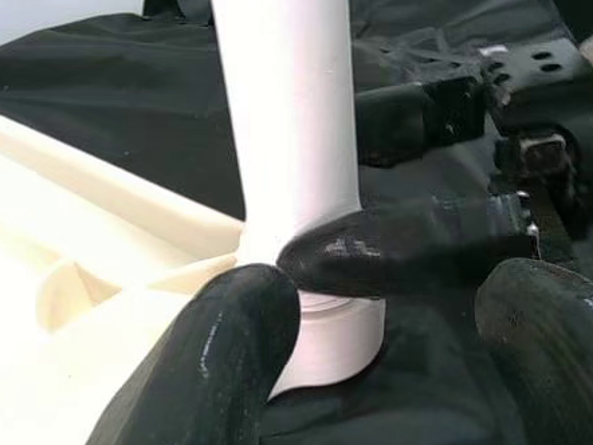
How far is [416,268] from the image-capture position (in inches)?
5.40

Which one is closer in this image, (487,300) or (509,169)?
(487,300)

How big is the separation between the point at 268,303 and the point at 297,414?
11.8cm

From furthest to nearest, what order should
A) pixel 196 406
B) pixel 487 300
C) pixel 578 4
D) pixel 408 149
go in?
1. pixel 408 149
2. pixel 578 4
3. pixel 487 300
4. pixel 196 406

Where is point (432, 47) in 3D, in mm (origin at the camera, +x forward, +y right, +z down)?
(588, 146, -188)

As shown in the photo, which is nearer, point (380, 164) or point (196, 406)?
point (196, 406)

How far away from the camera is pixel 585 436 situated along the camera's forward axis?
0.197 feet

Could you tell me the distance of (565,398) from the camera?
6.5 centimetres

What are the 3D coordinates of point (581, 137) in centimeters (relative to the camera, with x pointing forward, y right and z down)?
(14.7, 7.9, -2.4)

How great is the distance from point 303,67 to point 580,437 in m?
0.104

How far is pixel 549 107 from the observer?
0.493ft

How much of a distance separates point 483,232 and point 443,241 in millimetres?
10

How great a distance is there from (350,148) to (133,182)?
0.442 ft

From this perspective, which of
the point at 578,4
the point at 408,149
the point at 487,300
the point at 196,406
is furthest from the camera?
the point at 408,149

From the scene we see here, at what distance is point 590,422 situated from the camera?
5.9cm

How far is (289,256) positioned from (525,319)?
0.263 feet

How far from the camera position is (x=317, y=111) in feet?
0.463

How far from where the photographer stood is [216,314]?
0.074 metres

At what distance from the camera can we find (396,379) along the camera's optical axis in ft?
0.642

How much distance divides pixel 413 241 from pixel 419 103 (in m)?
0.071

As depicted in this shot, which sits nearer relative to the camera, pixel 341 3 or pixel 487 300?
pixel 487 300

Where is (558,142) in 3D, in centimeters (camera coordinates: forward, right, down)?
(14.8, 7.3, -2.2)

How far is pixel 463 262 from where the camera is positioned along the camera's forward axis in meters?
0.135
